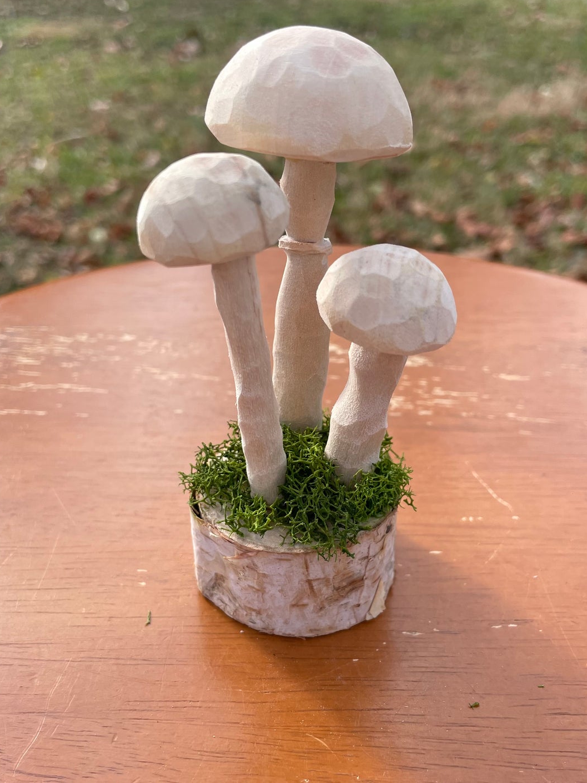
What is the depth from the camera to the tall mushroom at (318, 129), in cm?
16.2
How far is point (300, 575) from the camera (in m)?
0.205
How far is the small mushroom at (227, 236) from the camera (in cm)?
14.8
